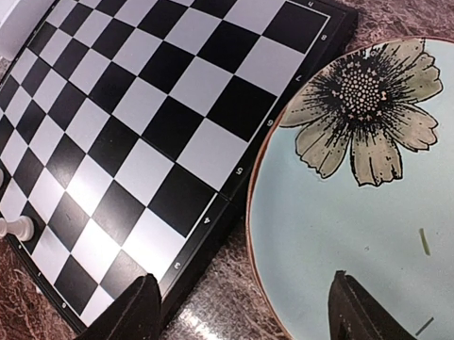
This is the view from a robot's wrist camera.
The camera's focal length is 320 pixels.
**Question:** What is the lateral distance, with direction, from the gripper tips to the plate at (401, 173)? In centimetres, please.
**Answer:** Best guess: 8.6 centimetres right.

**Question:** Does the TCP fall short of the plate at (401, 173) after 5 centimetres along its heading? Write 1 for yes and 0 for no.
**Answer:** 1

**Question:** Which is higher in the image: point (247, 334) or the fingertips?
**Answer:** The fingertips are higher in the image.

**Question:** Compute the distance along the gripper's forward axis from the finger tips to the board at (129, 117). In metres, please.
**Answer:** Approximately 0.127 metres.

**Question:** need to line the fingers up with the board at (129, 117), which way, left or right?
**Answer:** That's left.

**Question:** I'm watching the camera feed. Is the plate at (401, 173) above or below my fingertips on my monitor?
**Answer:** In the frame, the plate at (401, 173) is above the fingertips.

